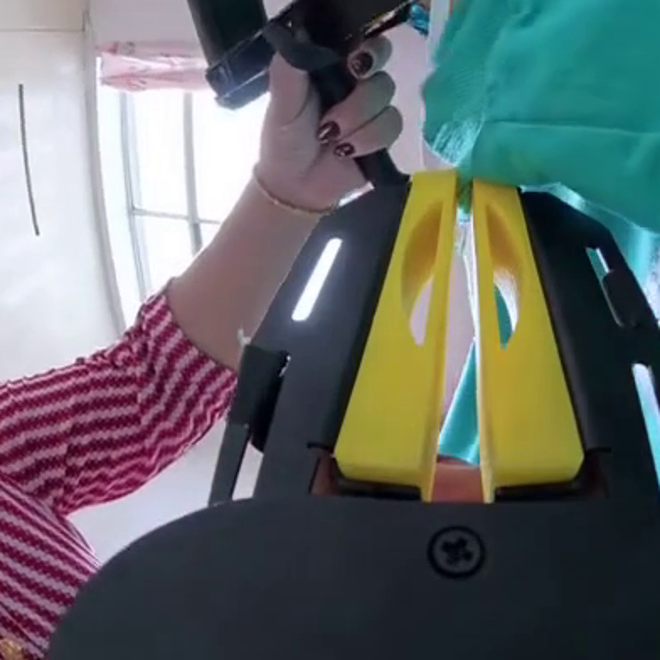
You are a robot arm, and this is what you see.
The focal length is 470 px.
Which has the larger depth value, the point at <42, 39> or the point at <335, 115>?
(A) the point at <335, 115> (B) the point at <42, 39>

B

What depth does the camera see the point at <546, 379> at?
(A) 4.3 centimetres (B) 7.0 centimetres

B

Can you estimate how far the point at <539, 383> is from the point at <337, 416>?
(A) 3.2 centimetres (B) 5.6 centimetres

A

Tell me the distance between the camera and the point at <539, 383>.
(A) 14.4 centimetres (B) 7.0 centimetres (C) 3.4 centimetres

B

Compared with the point at <369, 229>, is the point at <100, 95> farther from the camera?
(A) Yes (B) No

A

